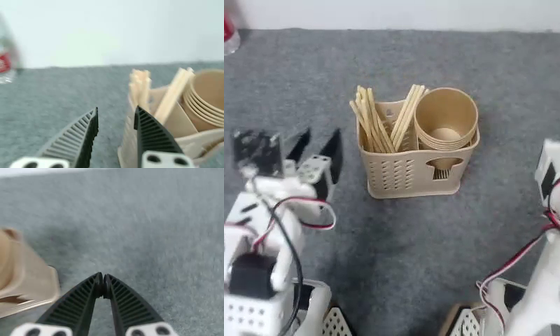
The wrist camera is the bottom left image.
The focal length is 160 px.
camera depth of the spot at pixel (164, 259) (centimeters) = 32.2
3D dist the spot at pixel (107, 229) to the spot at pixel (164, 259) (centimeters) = 13.6
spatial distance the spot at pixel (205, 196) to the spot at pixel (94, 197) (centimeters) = 26.2
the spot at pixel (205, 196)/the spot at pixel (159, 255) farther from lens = spot at pixel (205, 196)
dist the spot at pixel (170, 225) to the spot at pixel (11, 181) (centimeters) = 40.0
